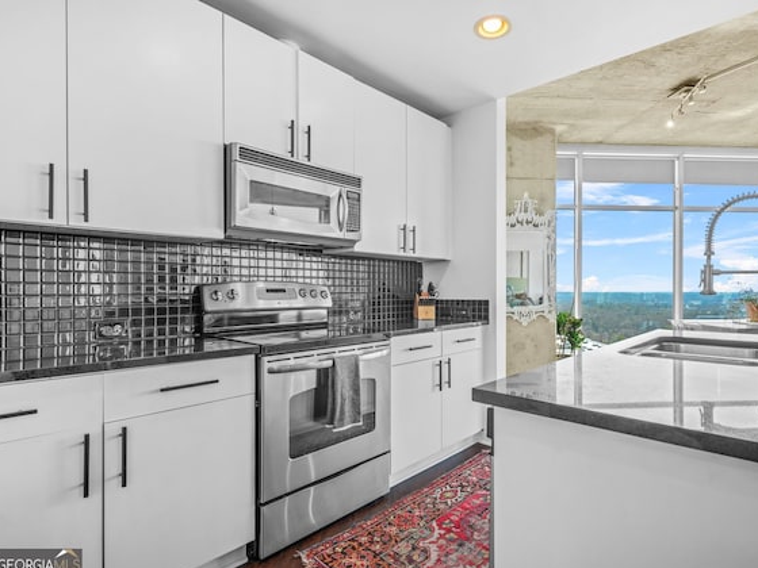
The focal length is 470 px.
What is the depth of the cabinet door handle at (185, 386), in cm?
169.3
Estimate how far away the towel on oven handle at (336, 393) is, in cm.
223.0
